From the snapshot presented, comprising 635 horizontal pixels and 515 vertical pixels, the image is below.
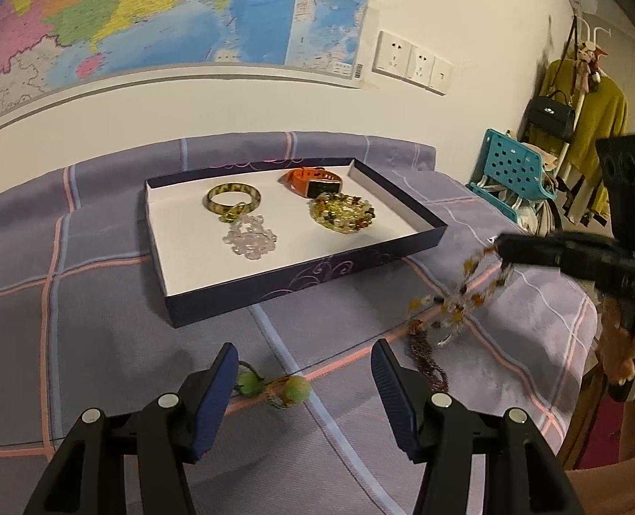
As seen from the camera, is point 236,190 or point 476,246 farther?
point 476,246

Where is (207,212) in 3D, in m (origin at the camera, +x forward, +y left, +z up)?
(0.274, 0.115, 0.049)

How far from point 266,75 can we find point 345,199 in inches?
9.09

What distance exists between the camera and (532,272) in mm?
331

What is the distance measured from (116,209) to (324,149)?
1.118ft

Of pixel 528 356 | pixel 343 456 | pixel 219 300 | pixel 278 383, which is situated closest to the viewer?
pixel 343 456

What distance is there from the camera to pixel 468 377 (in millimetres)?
180

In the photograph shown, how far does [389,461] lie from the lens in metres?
0.125

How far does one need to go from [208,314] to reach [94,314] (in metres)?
0.094

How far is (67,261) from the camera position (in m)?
0.180

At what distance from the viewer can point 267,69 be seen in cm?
33.7

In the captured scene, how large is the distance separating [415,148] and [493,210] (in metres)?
0.235

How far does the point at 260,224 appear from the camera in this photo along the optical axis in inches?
10.77

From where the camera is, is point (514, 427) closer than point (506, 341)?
Yes

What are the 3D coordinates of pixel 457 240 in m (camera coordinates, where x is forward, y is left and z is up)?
(0.341, -0.190, 0.026)

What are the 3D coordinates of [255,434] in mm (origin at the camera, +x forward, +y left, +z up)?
(127, 33, -97)

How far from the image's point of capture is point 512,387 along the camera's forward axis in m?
0.175

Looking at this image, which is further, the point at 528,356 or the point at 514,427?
the point at 528,356

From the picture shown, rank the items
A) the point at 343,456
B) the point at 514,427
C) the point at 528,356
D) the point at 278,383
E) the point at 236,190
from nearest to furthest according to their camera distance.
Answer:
the point at 514,427 < the point at 343,456 < the point at 278,383 < the point at 528,356 < the point at 236,190

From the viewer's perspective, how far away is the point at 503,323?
23.5 centimetres

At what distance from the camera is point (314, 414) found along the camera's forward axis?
144 millimetres

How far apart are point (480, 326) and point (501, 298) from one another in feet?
0.225

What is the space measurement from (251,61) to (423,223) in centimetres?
32.7
